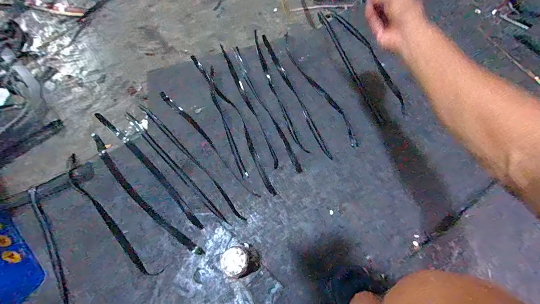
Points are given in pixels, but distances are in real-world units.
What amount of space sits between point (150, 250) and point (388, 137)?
2.254 feet

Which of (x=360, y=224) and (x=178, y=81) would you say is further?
(x=178, y=81)

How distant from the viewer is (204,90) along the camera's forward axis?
28.47 inches

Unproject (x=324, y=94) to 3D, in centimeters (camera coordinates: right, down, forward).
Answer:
(16.4, -17.3, 70.0)

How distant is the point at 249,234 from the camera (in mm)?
588

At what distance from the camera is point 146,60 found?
80.5 cm

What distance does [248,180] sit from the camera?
0.630 metres

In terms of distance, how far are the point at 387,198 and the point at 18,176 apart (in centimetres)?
96.8

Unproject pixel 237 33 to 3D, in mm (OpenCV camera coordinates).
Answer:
(-117, -427, 838)

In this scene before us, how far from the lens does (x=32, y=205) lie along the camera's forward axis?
22.48 inches

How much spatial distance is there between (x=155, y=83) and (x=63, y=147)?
317 millimetres

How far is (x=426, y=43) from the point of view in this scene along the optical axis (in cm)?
35.4

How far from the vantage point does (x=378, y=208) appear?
599 millimetres

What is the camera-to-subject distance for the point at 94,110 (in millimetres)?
728

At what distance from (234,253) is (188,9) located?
0.923 m

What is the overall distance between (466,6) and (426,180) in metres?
0.631

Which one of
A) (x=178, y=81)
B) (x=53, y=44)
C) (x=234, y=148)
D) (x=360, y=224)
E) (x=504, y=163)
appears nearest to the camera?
(x=504, y=163)

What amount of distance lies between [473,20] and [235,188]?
92.9 centimetres

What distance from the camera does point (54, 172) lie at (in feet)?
2.039

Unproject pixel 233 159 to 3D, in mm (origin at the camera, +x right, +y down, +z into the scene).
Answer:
(-103, 22, 648)

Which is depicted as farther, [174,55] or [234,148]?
[174,55]

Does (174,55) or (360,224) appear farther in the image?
(174,55)

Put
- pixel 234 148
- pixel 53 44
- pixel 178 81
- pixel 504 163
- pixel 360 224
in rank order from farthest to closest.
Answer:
pixel 53 44 > pixel 178 81 > pixel 234 148 > pixel 360 224 > pixel 504 163
